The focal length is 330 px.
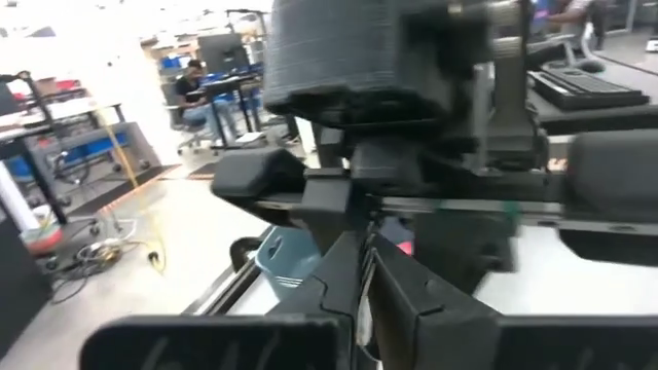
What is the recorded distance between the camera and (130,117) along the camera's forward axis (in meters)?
4.208

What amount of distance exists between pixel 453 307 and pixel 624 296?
0.410 m

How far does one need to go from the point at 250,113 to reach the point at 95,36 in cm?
222.8

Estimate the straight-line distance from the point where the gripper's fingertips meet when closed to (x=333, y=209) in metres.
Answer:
0.022

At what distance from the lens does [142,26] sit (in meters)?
4.514

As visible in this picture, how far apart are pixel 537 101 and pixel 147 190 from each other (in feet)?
12.460

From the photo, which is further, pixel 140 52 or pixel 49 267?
pixel 140 52

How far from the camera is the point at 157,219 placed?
9.543 ft

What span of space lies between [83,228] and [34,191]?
61.8 cm

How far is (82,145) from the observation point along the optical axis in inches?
128.64

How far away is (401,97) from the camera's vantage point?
90 millimetres

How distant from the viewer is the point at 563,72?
39.46 inches

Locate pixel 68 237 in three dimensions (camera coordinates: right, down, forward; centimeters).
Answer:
(-214.3, 40.6, 267.5)

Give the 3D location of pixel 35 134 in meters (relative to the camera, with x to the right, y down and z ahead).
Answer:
(-2.285, -0.415, 2.536)

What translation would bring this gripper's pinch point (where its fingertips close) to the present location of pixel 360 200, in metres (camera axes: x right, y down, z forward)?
(0.001, -0.014, 0.020)

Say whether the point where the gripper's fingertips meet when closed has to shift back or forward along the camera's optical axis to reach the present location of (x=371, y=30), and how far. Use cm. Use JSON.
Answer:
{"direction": "back", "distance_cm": 2.4}

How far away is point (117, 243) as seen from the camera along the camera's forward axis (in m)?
2.577

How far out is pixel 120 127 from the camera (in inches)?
151.85

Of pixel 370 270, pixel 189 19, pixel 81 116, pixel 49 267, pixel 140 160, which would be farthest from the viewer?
pixel 189 19

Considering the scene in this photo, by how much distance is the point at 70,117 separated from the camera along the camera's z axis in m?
3.298

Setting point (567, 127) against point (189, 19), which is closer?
point (567, 127)

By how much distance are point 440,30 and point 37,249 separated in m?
3.229

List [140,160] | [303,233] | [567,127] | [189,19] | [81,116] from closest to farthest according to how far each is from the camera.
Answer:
[303,233]
[567,127]
[81,116]
[140,160]
[189,19]

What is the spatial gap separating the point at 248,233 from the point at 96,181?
8.225ft

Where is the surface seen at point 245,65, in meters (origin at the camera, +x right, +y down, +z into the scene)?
(-0.994, -1.406, 3.800)

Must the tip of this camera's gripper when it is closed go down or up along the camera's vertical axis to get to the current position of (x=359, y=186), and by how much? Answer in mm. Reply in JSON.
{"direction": "up", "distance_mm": 20}

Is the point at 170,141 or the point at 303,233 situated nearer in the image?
the point at 303,233
